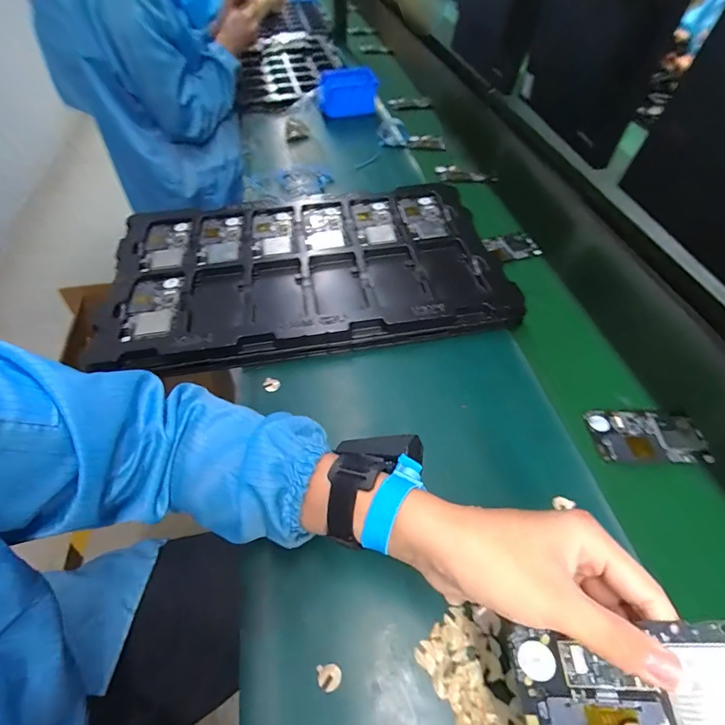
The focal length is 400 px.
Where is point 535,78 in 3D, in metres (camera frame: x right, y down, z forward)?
(0.392, -0.644, 0.911)

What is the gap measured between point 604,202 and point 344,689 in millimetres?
853

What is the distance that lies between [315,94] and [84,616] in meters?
1.014

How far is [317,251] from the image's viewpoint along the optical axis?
616 mm

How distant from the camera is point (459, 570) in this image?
0.236 meters

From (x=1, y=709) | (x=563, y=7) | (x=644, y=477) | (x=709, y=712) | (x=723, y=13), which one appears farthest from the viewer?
(x=563, y=7)

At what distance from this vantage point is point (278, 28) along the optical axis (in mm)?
1184

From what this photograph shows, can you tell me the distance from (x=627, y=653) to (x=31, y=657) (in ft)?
1.185

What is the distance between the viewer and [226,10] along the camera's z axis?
955 millimetres

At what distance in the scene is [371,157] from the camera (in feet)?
2.771

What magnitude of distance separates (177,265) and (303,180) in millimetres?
344

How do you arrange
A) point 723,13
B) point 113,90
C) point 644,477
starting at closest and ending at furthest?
point 644,477, point 723,13, point 113,90

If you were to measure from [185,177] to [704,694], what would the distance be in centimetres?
120.2

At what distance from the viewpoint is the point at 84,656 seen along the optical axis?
1.344 feet

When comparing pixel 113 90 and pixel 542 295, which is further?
pixel 113 90

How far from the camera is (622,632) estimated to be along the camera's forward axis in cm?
20.8

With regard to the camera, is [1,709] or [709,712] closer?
[709,712]

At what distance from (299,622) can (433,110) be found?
41.24 inches

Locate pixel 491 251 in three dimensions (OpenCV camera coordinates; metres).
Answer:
(0.214, -0.185, 0.667)

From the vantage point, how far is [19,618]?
0.260m

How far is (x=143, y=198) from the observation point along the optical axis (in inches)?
46.10

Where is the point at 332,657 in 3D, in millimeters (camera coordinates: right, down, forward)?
(-24, 242, 330)

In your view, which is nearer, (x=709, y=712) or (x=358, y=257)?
(x=709, y=712)
